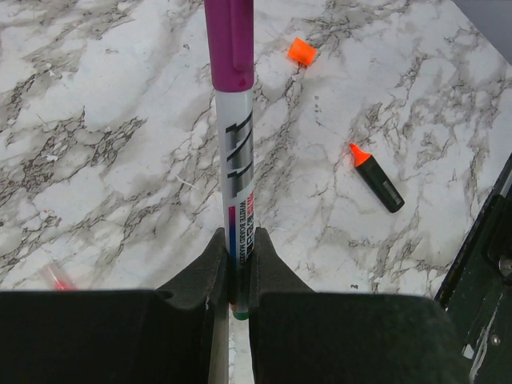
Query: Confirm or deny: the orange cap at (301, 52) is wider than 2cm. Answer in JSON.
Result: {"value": true}
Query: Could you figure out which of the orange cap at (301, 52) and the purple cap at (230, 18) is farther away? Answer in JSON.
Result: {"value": "orange cap"}
